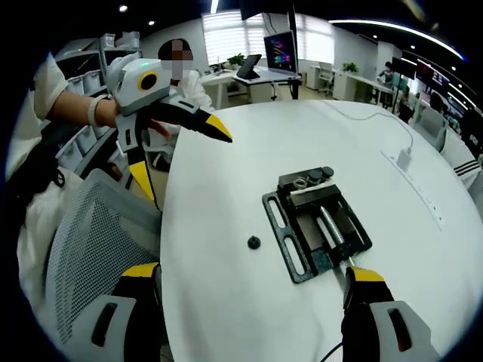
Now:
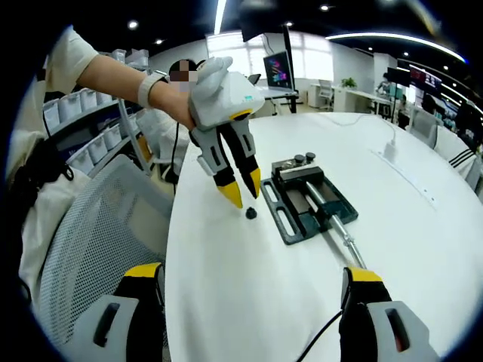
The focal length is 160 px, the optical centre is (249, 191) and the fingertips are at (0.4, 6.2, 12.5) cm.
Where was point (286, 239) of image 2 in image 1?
[294, 278]
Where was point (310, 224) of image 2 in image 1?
[323, 264]
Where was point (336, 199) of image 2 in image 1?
[351, 228]
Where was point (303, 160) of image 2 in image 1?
[318, 178]
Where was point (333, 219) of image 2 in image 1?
[348, 257]
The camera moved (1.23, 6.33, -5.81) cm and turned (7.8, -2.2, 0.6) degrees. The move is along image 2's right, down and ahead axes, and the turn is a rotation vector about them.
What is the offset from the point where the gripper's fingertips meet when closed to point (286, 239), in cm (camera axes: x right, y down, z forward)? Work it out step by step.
Match in image 1: (294, 278)
Lens distortion: too large to triangulate
Depth ≈ 21.2 cm
Right of the camera ≈ 5.2 cm
Down from the camera ≈ 6.6 cm
Offset = (right, down, depth) - fingertips = (5.2, 6.6, 21.2) - (0.4, 6.2, 12.5) = (4.8, 0.4, 8.7) cm
Is that point where the fingertips would close? no
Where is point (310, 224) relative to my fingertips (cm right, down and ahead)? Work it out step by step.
Match in image 1: (323, 264)
Lens distortion: too large to triangulate
Depth ≈ 20.6 cm
Right of the camera ≈ 8.5 cm
Down from the camera ≈ 4.5 cm
Offset = (right, down, depth) - fingertips = (8.5, 4.5, 20.6) - (0.4, 6.2, 12.5) = (8.1, -1.7, 8.1) cm
Is that point where the fingertips would close? no
